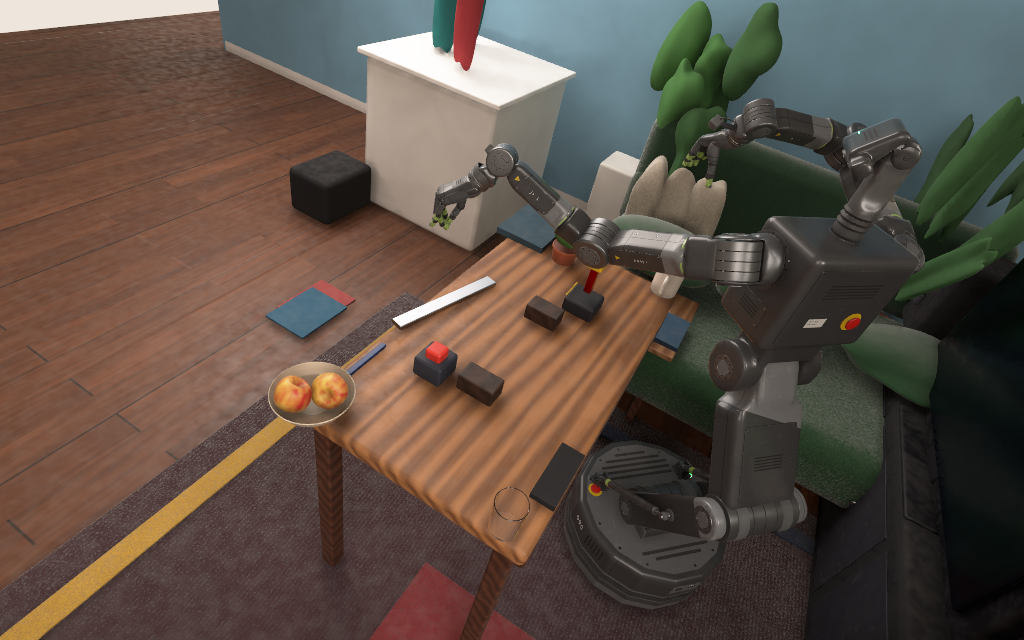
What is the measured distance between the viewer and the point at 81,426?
188.8cm

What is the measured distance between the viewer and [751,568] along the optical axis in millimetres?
1970

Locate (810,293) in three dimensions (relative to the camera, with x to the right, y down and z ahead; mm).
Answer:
(589, -52, 1070)

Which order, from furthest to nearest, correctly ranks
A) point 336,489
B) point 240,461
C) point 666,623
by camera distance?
1. point 240,461
2. point 666,623
3. point 336,489

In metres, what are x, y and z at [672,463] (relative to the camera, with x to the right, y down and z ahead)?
(0.581, 0.519, 1.962)

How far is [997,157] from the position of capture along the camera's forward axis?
2016mm

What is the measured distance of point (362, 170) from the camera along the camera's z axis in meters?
3.090

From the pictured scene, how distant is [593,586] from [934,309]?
1818mm

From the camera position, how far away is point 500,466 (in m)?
1.185

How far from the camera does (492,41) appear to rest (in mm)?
3300

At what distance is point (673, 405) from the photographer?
212.1cm

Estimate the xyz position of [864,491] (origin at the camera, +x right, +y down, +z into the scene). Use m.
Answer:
(1.235, 0.601, 1.900)

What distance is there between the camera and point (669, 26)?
9.623 ft

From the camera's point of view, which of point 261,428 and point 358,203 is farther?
point 358,203

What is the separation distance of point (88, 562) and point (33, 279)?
1.439 m

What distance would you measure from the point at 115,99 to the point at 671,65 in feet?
11.806

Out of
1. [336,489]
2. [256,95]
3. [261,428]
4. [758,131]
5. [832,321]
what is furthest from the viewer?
[256,95]

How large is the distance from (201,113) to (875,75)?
159.88 inches

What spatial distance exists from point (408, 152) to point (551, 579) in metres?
2.239

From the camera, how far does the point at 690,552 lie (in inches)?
67.33

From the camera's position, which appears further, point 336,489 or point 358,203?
point 358,203

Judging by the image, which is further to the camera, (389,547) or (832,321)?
(389,547)

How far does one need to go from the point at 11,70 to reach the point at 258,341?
319.5cm
